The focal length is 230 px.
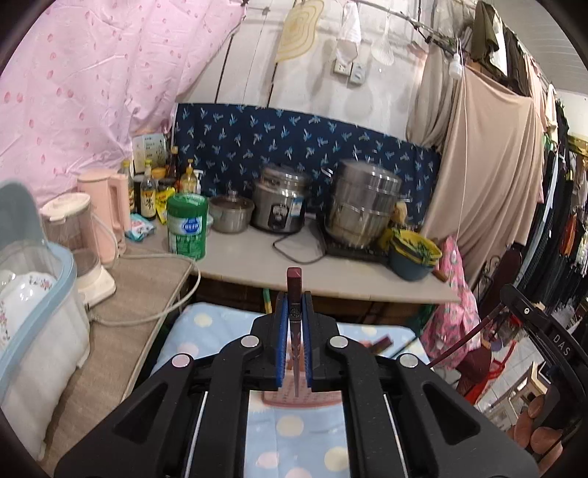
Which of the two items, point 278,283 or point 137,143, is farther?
point 137,143

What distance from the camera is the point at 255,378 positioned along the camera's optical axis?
0.064m

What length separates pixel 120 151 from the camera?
2.033ft

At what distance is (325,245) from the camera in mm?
901

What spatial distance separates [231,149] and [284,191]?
0.427m

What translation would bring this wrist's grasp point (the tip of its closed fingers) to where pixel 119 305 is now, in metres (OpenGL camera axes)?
(-0.402, -0.118, -0.257)

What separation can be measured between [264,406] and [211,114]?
1175 mm

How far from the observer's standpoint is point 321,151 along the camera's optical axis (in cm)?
106.0

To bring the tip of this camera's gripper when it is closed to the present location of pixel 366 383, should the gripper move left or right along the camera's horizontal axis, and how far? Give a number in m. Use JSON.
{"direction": "right", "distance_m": 0.022}

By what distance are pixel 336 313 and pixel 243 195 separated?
762 millimetres

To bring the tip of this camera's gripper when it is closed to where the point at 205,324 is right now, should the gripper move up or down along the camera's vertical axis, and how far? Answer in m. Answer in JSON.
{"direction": "down", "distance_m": 0.178}

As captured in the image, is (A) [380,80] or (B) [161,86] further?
(A) [380,80]

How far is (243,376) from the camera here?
6.2 cm

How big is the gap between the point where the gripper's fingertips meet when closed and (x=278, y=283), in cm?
54.9

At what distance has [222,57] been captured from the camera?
0.888 meters

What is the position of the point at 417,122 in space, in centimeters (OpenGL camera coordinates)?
(71.2, 67.6, -104.8)

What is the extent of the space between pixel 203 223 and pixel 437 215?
1.159 m

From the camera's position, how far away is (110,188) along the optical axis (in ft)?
1.407

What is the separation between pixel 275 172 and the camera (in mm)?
854

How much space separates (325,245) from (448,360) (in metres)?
0.920

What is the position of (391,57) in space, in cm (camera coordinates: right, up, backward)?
(47.6, 88.9, -76.3)

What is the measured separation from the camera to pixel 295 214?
924 millimetres

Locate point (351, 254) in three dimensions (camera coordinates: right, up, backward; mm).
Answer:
(228, -62, -882)

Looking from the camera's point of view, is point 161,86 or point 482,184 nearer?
point 161,86

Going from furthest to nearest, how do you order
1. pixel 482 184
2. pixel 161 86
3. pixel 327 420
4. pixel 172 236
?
pixel 482 184 > pixel 161 86 > pixel 172 236 > pixel 327 420

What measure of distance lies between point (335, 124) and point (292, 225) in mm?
549

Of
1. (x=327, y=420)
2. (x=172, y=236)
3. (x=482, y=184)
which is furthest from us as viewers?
(x=482, y=184)
